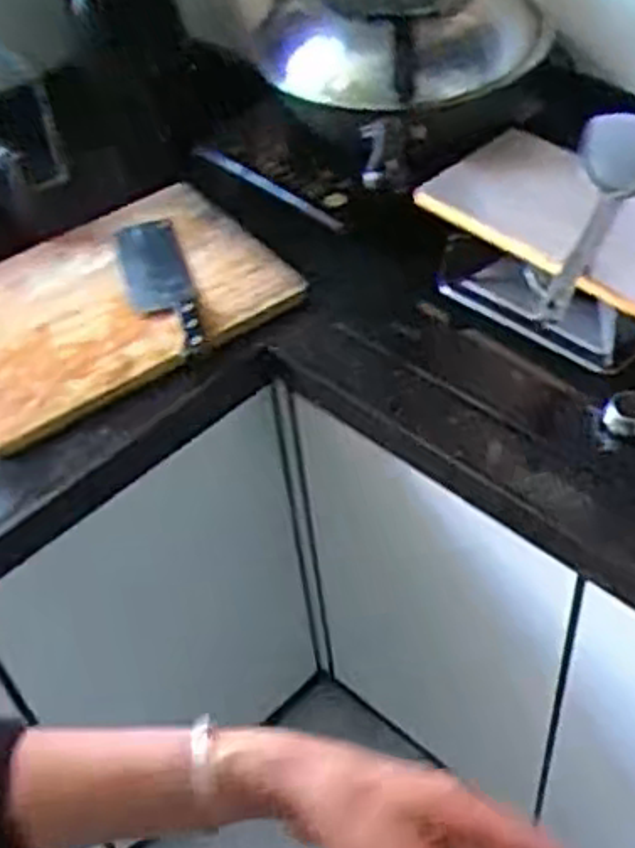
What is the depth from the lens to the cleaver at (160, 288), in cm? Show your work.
Opposite edges: (138, 222), (187, 356)
Real span across the line of sight ≈ 15.5 cm
Span in pixels = √((187 − 138)² + (356 − 222)²) = 143 px
Focal length ≈ 1020 px
Depth = focal length × real span / span in pixels = 1020 × 15.5 / 143 = 110.6 cm
